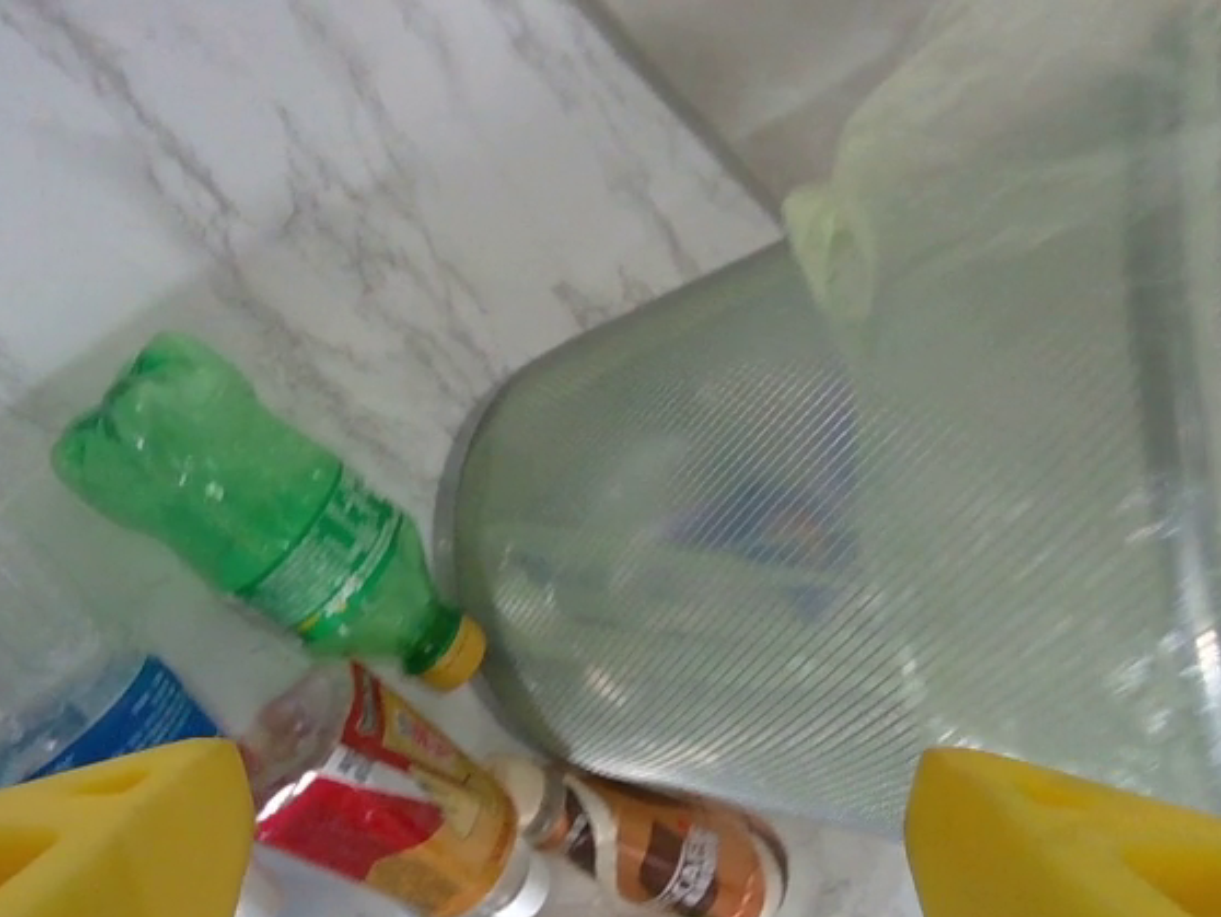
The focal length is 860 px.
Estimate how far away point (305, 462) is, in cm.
28.0
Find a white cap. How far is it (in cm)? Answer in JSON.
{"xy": [259, 902], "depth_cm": 26.4}
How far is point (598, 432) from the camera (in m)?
0.307
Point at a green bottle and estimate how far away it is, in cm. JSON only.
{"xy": [182, 458], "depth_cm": 25.8}
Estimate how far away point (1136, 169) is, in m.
0.168
